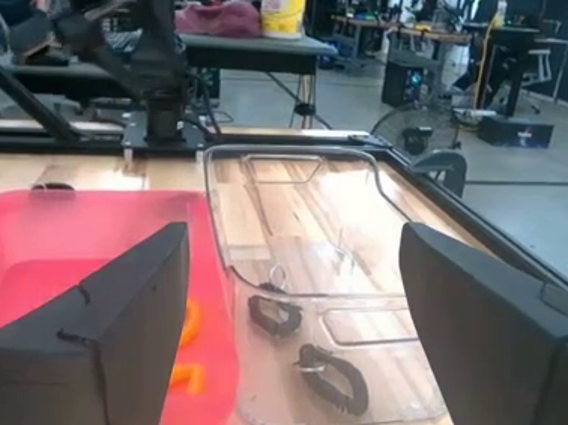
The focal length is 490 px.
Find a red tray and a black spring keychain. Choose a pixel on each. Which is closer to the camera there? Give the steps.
Red tray: pixel (44, 235), depth ≈ 44.3 cm
Black spring keychain: pixel (314, 361), depth ≈ 35.8 cm
Compare the depths: 35.8 < 44.3
Answer: black spring keychain
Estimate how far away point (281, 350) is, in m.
0.366
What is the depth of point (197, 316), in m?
0.393
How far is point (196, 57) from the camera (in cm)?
102.7
